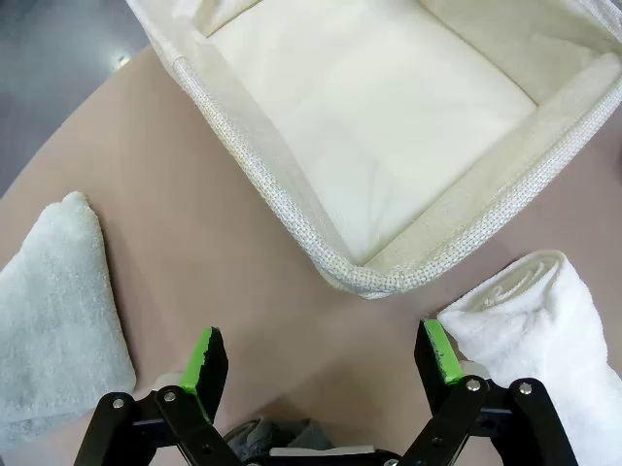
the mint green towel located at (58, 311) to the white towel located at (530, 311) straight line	30.3 centimetres
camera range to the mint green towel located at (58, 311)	20.5 centimetres
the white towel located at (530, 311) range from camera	15.9 centimetres
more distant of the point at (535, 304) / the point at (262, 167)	The point at (535, 304)
